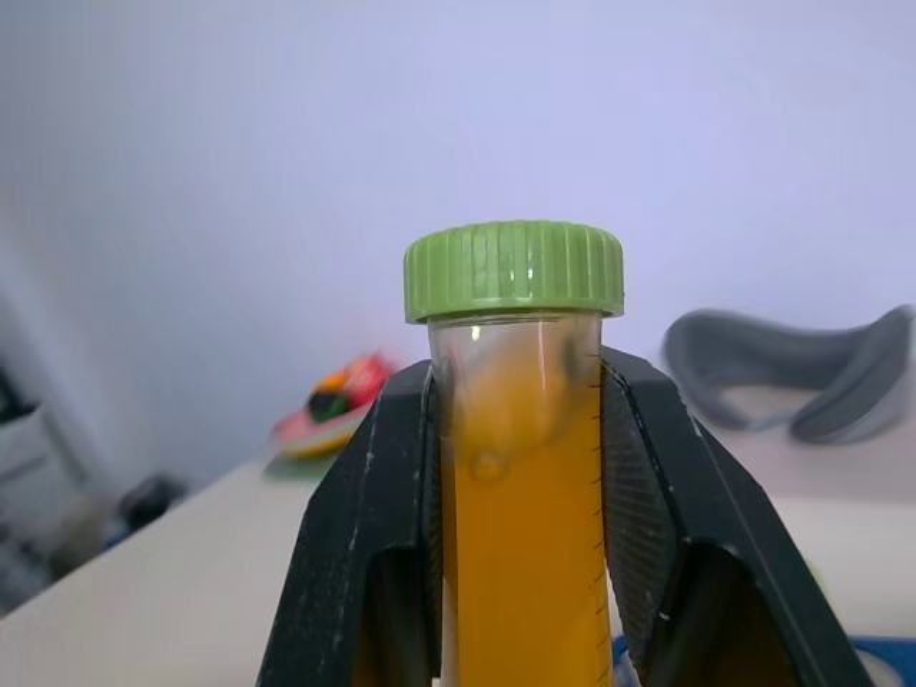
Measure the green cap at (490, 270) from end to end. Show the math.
Actual size ≈ 3.3 cm
Opposite edges: (403, 273), (621, 266)
Apparent size = √((621 - 403)² + (273 - 266)²) = 218 px
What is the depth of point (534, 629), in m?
0.080
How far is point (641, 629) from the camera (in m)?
0.070
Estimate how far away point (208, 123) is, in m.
0.856
